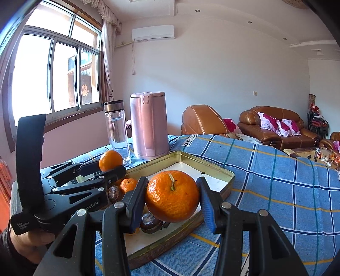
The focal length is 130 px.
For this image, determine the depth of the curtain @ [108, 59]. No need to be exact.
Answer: The camera is 164 cm from the curtain @ [108, 59].
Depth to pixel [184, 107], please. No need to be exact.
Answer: Estimated at 242 cm.
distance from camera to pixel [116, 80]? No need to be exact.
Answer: I'd say 219 cm.
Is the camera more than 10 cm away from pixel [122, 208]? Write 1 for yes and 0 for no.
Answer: 0
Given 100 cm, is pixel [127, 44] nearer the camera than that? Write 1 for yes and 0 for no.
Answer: 0
